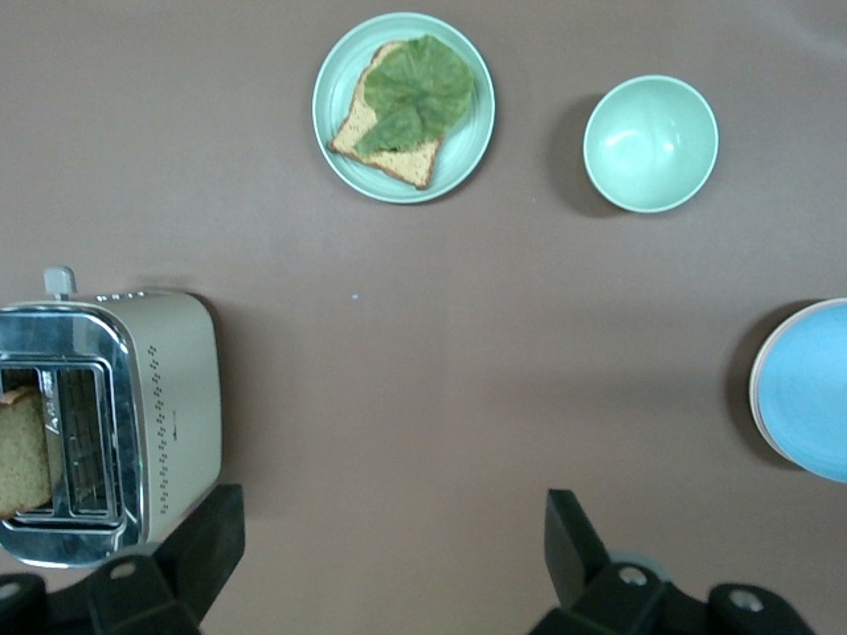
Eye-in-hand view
right or left: where does the toaster have to go to get to the blue plate at pixel (466, 142)?
Answer:
Right.
Is a gripper opening of 0.3 m wide enough to fit around the blue plate at pixel (466, 142)? Return a boolean.
Answer:
True
Where is the blue plate at pixel (466, 142) vertically in the frame compared to the toaster, up or down?
Answer:
Up.
